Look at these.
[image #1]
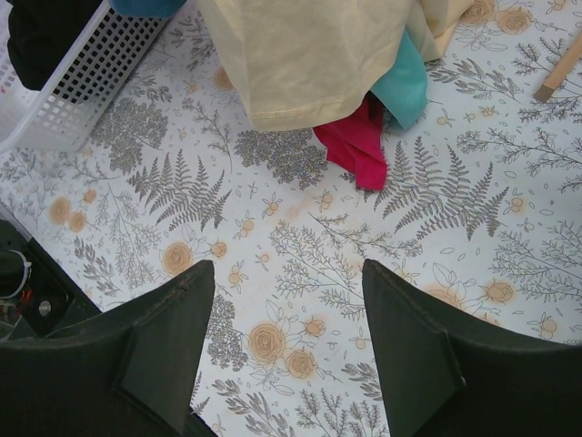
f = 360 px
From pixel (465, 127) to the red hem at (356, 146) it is 0.110 m.
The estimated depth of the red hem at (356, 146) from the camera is 0.354 m.
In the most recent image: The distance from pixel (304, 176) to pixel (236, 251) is 0.113 m.
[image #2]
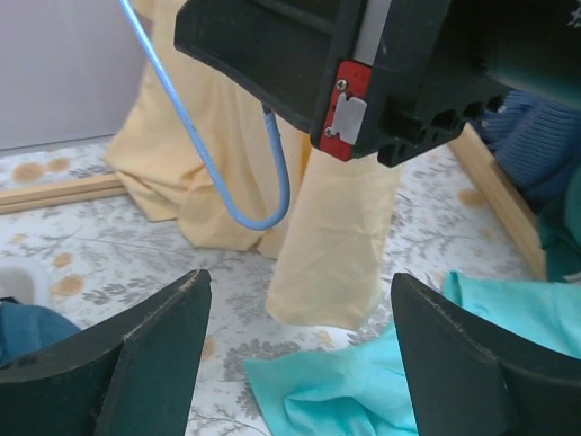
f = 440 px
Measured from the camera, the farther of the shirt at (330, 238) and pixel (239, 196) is pixel (239, 196).
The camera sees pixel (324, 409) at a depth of 0.441 m.
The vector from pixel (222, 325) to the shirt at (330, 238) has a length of 0.267 m.
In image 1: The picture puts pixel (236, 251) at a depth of 0.403 m.
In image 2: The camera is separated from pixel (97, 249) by 0.561 m.
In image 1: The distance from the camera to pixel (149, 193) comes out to 0.458 m.
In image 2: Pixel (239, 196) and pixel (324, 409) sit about 0.261 m from each other.
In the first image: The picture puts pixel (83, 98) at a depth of 0.456 m.
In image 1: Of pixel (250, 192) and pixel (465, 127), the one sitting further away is pixel (250, 192).
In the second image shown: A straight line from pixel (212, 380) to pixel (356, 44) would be 0.453 m long.
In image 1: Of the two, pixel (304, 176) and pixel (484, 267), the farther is pixel (304, 176).
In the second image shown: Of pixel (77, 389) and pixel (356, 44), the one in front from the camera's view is pixel (77, 389).
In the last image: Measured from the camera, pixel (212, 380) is 0.476 m away.
